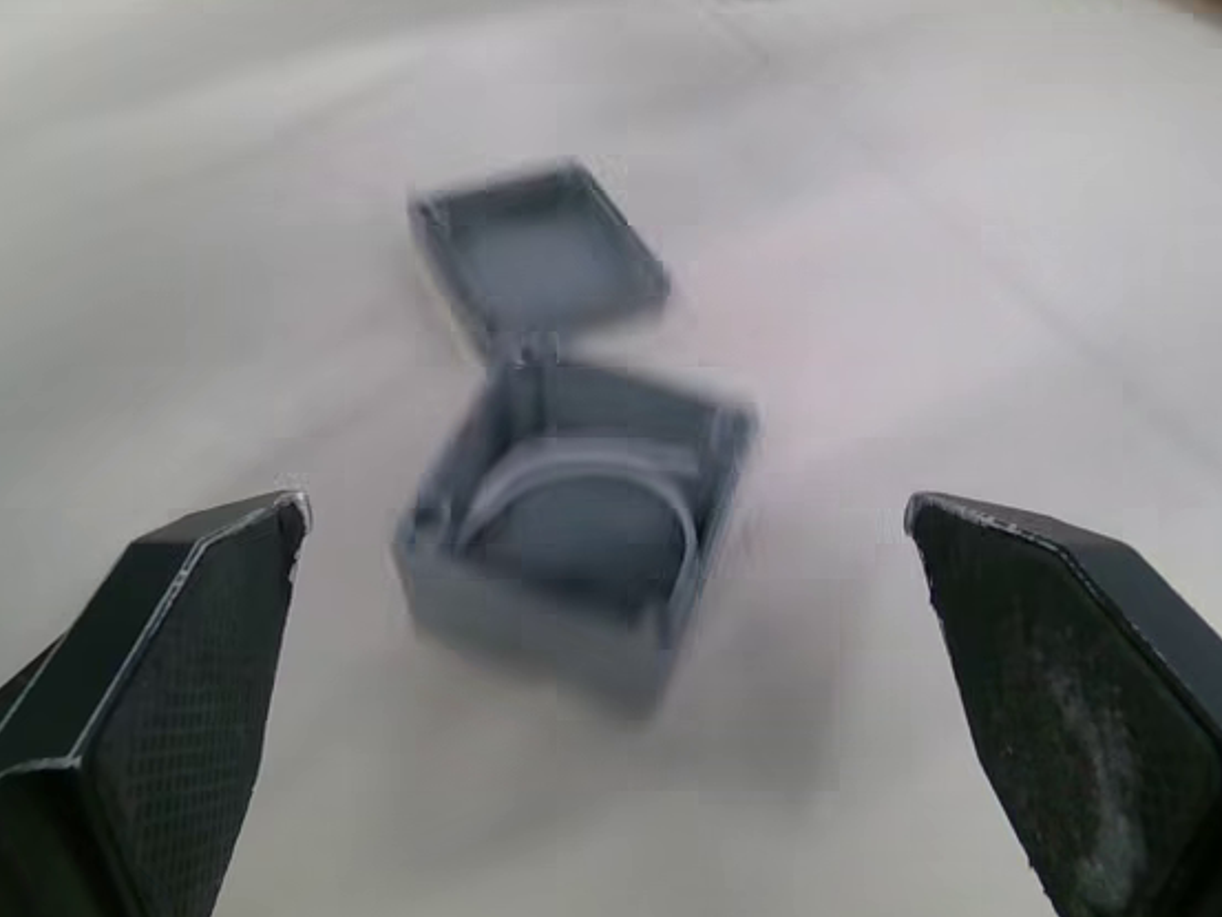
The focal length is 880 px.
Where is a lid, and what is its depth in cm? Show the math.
Pixel: (538, 255)
Opposite edges: (439, 286), (628, 223)
Span in the image = √((628 − 439)² + (286 − 223)²) = 199 px
Actual span ≈ 7.1 cm
Depth = focal length × actual span / span in the image = 880 × 7.1 / 199 = 31.4 cm
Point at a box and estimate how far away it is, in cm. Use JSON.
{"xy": [571, 522], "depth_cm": 19.6}
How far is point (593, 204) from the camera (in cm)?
32.2
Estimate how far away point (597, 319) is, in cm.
28.8
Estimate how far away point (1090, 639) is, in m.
0.07
